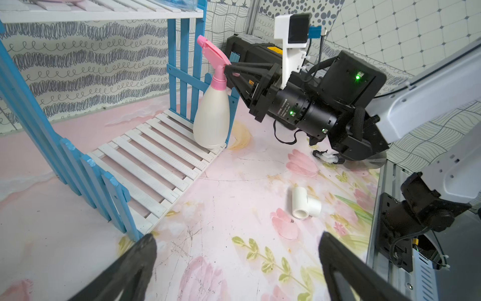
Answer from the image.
Q1. How far am I from the small white pipe tee at pixel (x=306, y=205), measured at the fingertips (centimeters)?
A1. 32.4

